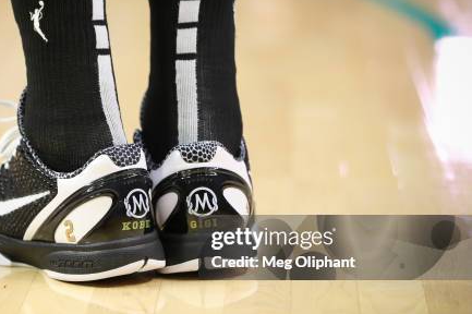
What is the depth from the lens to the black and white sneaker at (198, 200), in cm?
162.2
